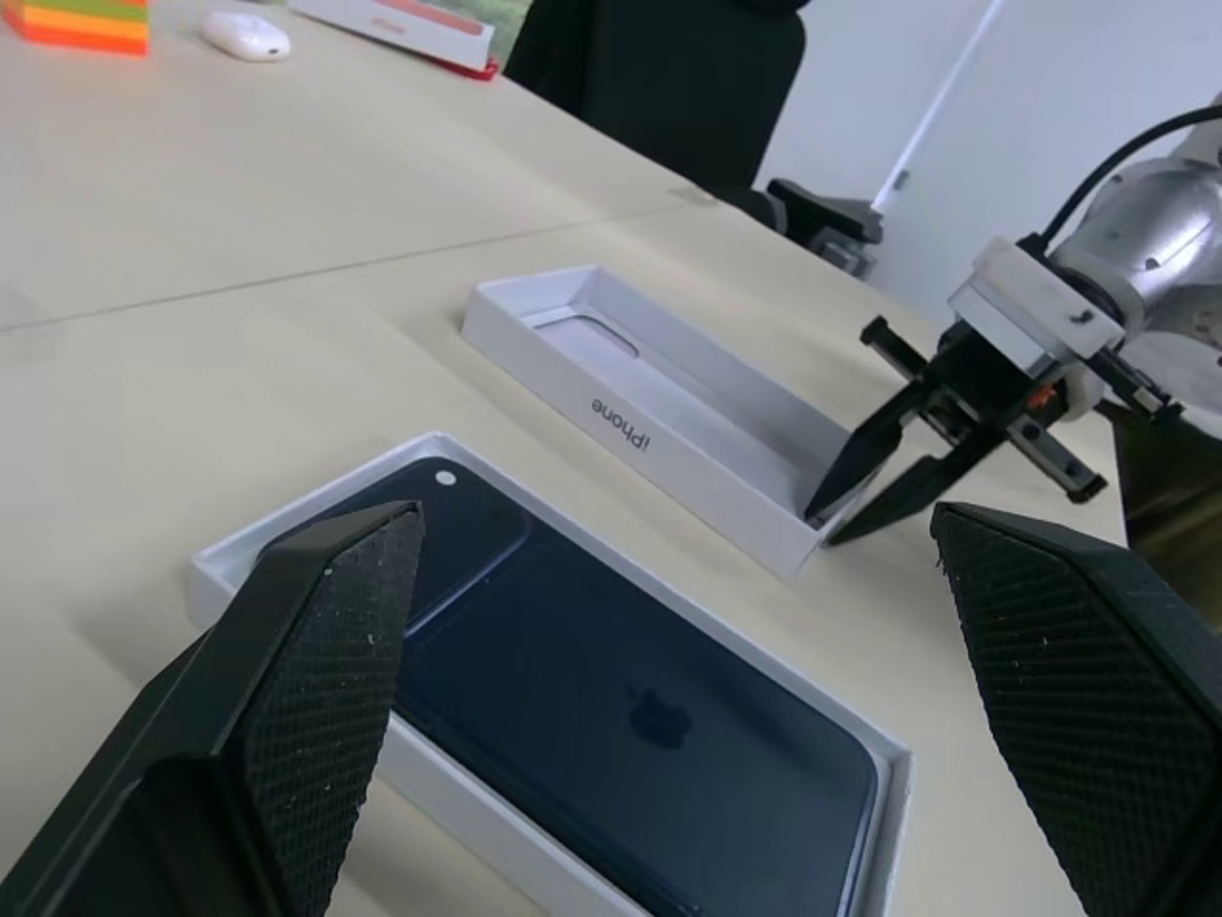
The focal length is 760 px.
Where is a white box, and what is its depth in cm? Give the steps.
Location: (739, 449)
Edge pixels: (514, 279), (839, 524)
Size in pixels = sqrt((839 - 514)^2 + (524 - 279)^2) = 407 px
True size ≈ 17.6 cm
Depth = focal length * true size / size in pixels = 760 * 17.6 / 407 = 32.9 cm
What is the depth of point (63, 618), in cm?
16.3
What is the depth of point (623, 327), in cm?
38.2
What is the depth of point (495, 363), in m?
0.317
